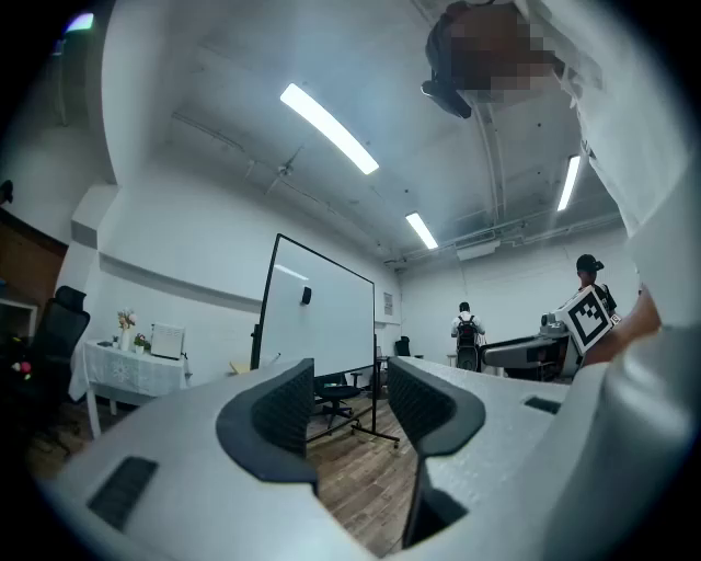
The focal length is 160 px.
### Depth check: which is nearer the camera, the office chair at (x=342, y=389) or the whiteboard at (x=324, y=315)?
The nearer one is the whiteboard.

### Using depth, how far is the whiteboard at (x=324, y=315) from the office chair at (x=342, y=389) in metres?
My estimate is 1.31m.

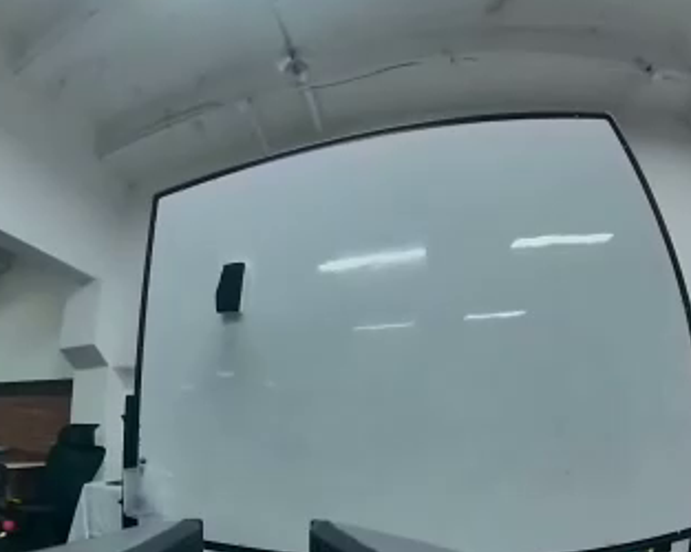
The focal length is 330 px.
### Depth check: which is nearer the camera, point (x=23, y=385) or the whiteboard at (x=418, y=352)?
The nearer one is the whiteboard at (x=418, y=352).

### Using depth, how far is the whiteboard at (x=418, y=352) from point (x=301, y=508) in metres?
My estimate is 0.36m.

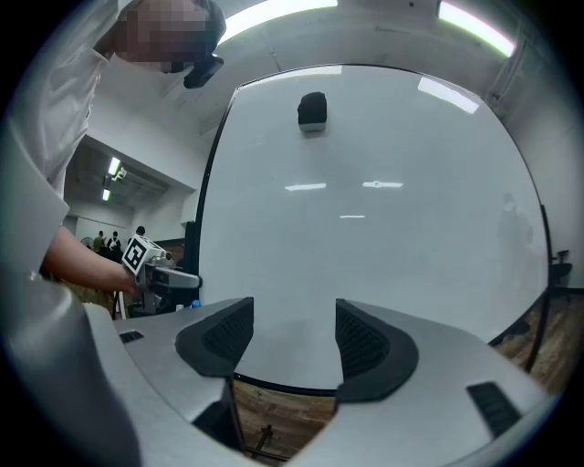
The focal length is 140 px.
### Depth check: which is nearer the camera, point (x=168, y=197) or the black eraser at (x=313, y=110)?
The nearer one is the black eraser at (x=313, y=110).

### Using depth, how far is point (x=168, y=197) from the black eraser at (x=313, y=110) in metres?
My estimate is 4.05m.

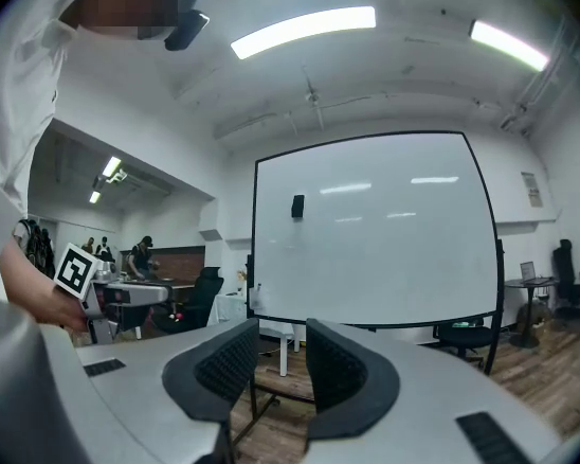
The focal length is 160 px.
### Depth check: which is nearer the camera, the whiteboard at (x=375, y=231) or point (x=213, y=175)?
The nearer one is the whiteboard at (x=375, y=231).

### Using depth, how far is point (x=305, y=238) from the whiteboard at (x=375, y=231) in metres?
My estimate is 0.31m.

